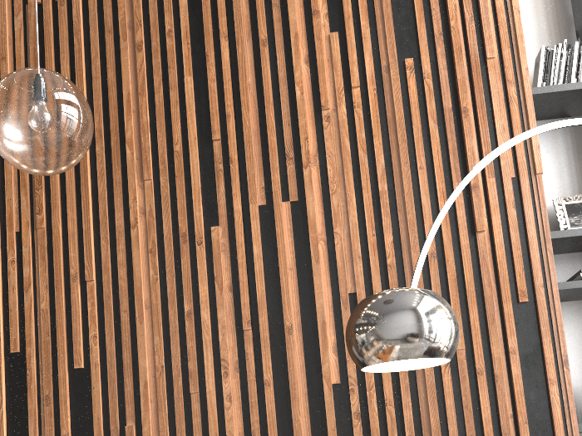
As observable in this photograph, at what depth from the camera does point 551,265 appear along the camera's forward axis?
368cm

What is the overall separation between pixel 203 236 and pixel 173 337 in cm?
55

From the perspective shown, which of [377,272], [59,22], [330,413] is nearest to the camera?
[330,413]

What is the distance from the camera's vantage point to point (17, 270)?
153 inches

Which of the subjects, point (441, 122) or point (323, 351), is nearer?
point (323, 351)

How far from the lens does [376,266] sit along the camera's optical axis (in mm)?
3737

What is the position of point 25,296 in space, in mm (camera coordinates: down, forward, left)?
(412, 3822, 1398)

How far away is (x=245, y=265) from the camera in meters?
3.78

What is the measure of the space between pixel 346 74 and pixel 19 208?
190 centimetres

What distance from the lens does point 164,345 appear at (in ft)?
12.1

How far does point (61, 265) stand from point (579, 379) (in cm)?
289

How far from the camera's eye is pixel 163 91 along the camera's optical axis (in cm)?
417

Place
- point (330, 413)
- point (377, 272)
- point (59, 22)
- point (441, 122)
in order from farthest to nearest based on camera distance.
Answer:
point (59, 22), point (441, 122), point (377, 272), point (330, 413)

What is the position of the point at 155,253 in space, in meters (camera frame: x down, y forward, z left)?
(0.19, 3.85, 0.71)

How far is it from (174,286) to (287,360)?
0.71m

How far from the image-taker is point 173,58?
13.8ft

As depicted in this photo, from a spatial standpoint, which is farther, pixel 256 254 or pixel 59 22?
pixel 59 22

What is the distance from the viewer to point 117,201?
3.96 meters

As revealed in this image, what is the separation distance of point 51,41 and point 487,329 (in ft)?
9.30

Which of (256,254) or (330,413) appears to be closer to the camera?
(330,413)

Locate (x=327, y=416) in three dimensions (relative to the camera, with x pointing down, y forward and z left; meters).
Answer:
(0.97, 3.48, -0.18)

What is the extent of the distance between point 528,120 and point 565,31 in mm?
1011

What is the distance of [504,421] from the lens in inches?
135
